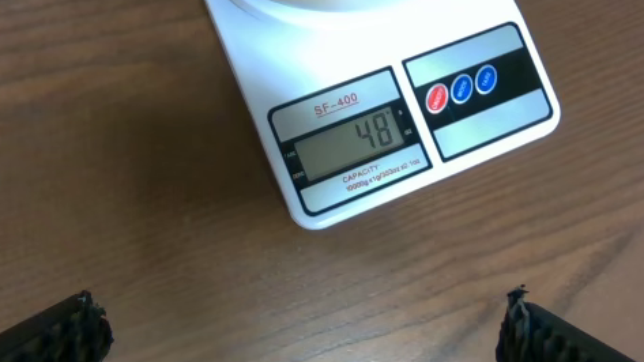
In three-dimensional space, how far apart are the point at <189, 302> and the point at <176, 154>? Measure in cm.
They're about 7.4cm apart.

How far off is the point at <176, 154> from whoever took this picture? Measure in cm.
It's 22.4cm away.

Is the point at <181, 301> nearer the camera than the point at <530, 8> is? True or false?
True.

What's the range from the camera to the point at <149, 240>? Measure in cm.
Close to 21.5cm.

